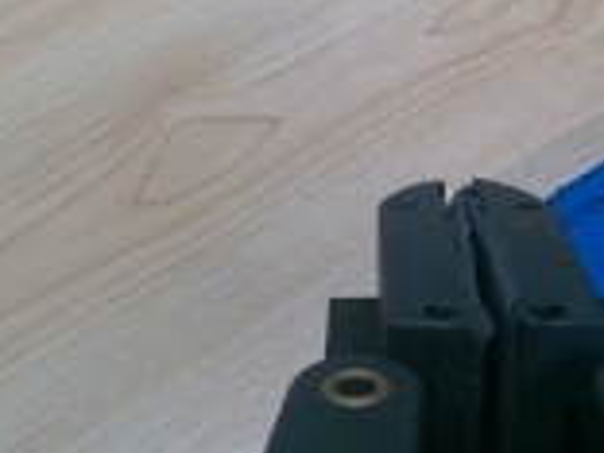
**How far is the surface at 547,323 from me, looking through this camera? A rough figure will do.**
It's about 8 cm away.

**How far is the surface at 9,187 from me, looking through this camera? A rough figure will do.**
It's about 16 cm away.

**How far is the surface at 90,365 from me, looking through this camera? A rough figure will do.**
It's about 14 cm away.

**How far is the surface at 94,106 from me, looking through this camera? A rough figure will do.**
It's about 17 cm away.

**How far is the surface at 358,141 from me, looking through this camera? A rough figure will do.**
It's about 16 cm away.

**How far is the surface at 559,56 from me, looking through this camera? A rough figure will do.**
It's about 17 cm away.

